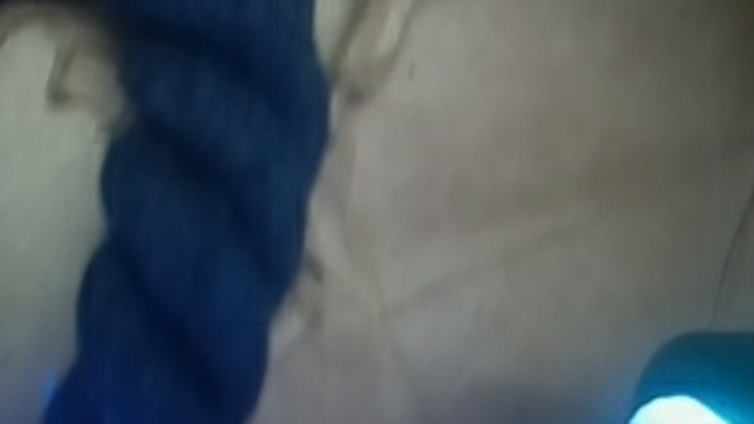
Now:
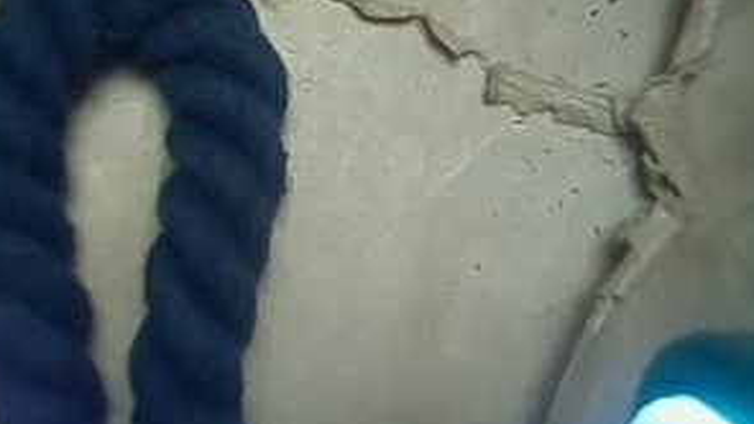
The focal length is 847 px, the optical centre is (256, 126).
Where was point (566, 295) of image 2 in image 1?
hidden
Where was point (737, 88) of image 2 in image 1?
[432, 112]
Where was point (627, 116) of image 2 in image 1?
hidden
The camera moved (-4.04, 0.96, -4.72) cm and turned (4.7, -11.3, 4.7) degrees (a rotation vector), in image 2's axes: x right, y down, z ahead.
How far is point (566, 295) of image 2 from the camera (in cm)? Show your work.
Same point in image 1: hidden, so can't triangulate
Depth ≈ 12.9 cm
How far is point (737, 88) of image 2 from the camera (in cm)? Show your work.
Same point in image 1: (432, 112)
Lens distortion: too large to triangulate
Depth ≈ 13.1 cm
